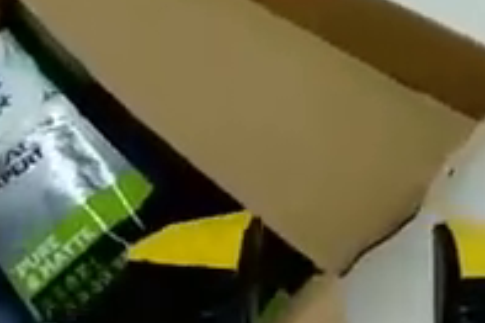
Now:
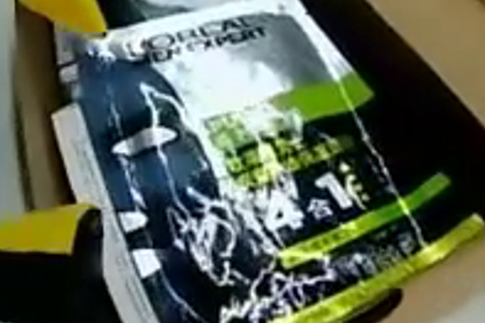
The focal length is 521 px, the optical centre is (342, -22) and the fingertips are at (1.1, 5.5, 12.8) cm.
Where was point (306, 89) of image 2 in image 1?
[91, 202]
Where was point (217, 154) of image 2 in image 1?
[31, 298]
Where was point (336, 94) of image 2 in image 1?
[116, 200]
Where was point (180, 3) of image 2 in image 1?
out of view
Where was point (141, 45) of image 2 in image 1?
out of view
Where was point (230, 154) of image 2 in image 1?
[41, 294]
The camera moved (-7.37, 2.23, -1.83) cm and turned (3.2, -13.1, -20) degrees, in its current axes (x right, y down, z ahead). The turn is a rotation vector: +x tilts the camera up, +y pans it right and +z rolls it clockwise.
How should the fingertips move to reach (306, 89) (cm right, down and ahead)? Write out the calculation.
Same point in image 1: (91, 202)
Lens distortion: too large to triangulate
Depth ≈ 21.9 cm
Right of the camera = (x - centre x) * depth / focal length = (306 - 342) * 21.9 / 521 = -1.5 cm
Down from the camera = (y - centre y) * depth / focal length = (89 - (-22)) * 21.9 / 521 = 4.7 cm
From the fingertips = (right, down, depth) - fingertips = (-1.5, 4.7, 21.9) - (1.1, 5.5, 12.8) = (-2.6, -0.8, 9.1) cm
Between the fingers? no
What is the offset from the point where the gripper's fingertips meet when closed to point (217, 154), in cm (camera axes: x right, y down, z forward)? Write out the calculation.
Same point in image 1: (31, 298)
Lens distortion: too large to triangulate
Depth ≈ 18.5 cm
Right of the camera ≈ -4.7 cm
Down from the camera ≈ 6.6 cm
From the fingertips = (right, down, depth) - fingertips = (-4.7, 6.6, 18.5) - (1.1, 5.5, 12.8) = (-5.8, 1.1, 5.7) cm
Between the fingers? no
